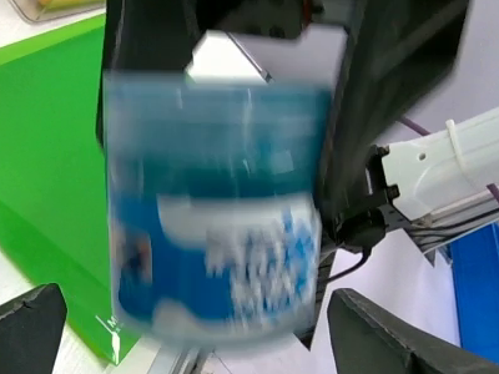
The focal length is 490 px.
Q1. Work out how far the small jar at x=215, y=232 is from the camera's viewpoint. Roughly is fine.
A1. It's roughly 5 inches from the lens.

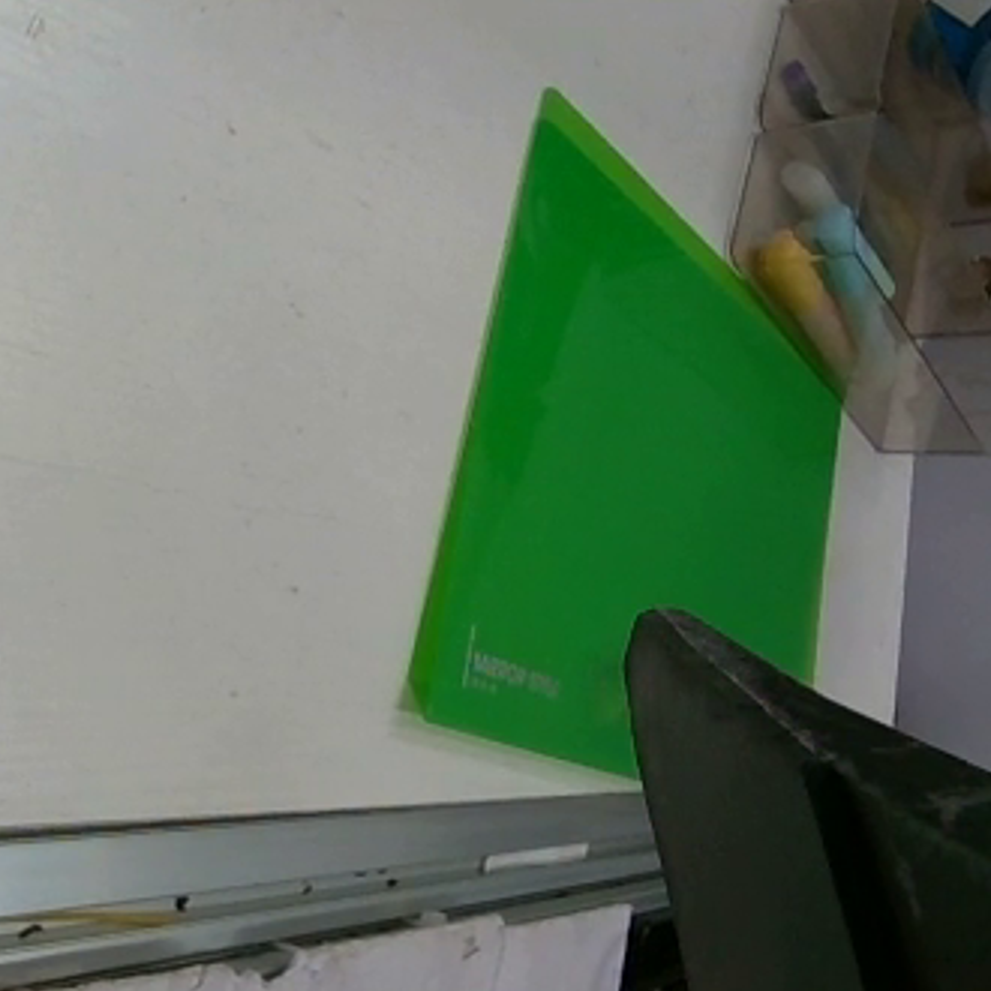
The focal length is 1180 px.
Q2. Work out how far the metal rail at x=310, y=860 is from the camera's viewpoint. Roughly is fine.
A2. It's roughly 15 inches from the lens.

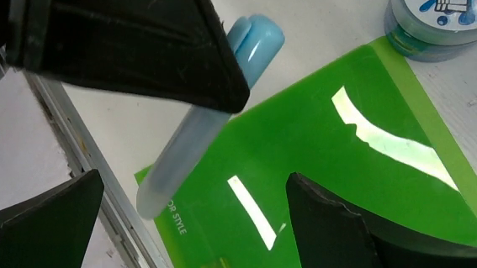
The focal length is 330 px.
Q3. Work out how far the flat bright green plastic folder at x=321, y=150 is from the camera's viewpoint. Roughly is fine.
A3. It's roughly 10 inches from the lens.

